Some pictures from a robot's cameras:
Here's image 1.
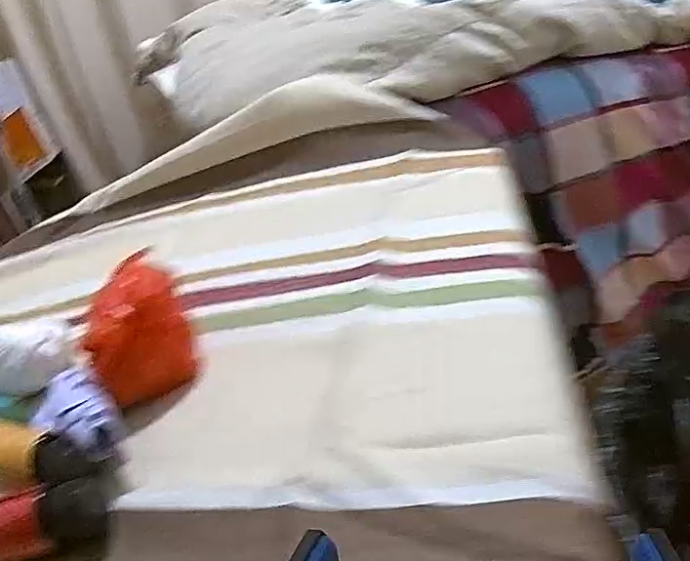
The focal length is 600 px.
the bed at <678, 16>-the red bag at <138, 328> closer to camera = The red bag.
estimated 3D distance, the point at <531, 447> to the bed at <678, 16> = 590 mm.
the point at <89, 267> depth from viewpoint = 374 mm.
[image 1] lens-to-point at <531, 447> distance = 159 mm.
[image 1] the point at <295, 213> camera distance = 335 mm.
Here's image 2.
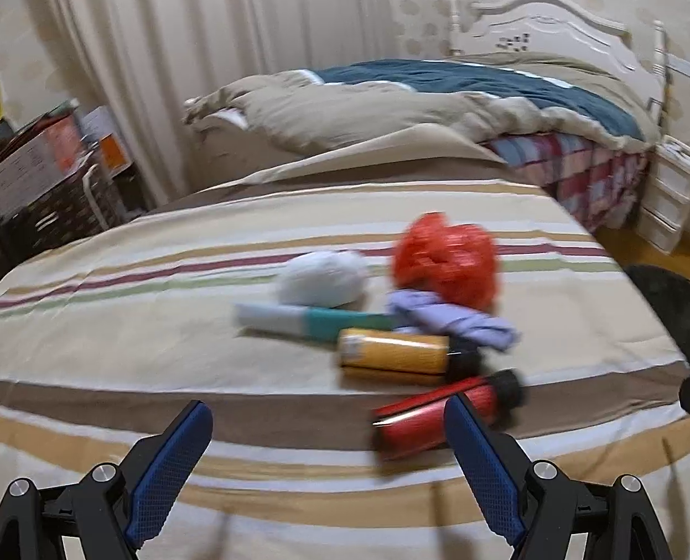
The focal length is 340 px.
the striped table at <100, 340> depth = 207 mm.
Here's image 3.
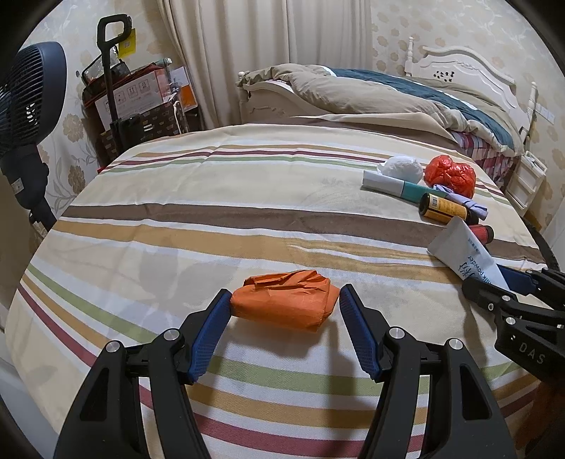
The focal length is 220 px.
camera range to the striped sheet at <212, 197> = 221 mm.
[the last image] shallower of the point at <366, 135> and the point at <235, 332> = The point at <235, 332>.
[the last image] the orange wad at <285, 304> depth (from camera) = 105 mm.
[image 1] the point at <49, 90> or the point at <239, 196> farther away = The point at <49, 90>.
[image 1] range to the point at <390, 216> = 300 mm.
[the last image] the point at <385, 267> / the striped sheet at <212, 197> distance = 181 mm.
